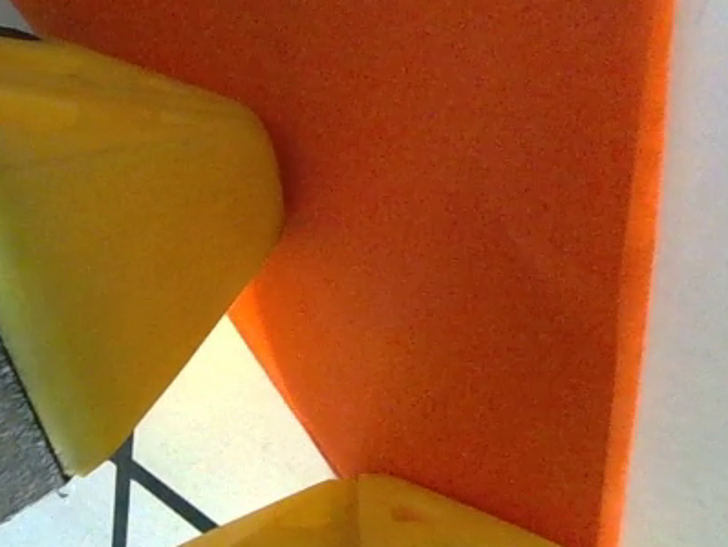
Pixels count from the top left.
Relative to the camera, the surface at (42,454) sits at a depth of 7.0 cm.
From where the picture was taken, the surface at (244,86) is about 8.9 cm away.
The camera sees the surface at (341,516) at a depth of 7.9 cm.
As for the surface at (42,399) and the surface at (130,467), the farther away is the surface at (130,467).
